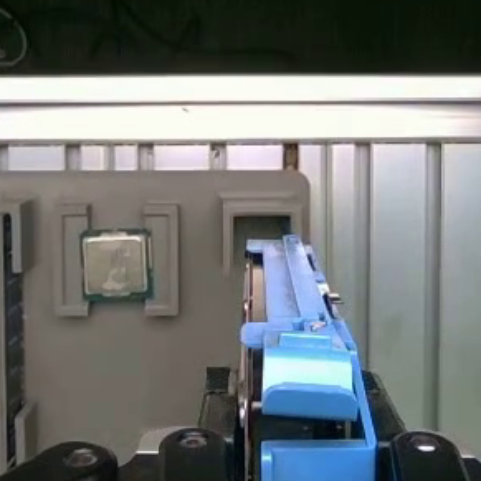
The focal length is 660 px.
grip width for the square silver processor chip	0.034 m
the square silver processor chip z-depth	0.340 m
